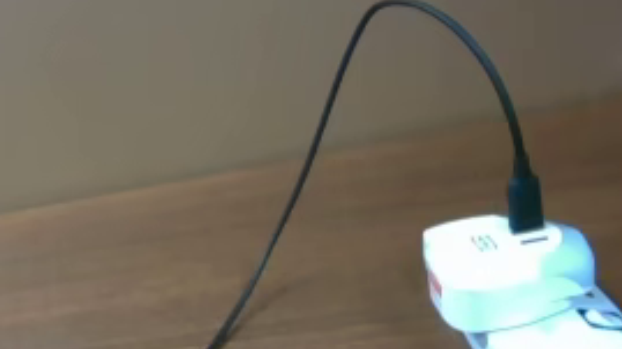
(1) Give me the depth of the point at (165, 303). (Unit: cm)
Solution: 45.7 centimetres.
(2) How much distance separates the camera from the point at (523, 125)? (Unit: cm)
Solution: 61.4 centimetres.
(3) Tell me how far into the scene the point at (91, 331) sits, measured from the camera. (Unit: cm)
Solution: 44.0 centimetres.
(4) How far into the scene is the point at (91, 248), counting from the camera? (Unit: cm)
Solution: 53.6 centimetres.
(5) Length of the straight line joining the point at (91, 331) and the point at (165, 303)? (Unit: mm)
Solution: 49 millimetres.
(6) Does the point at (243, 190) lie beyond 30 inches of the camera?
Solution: No.
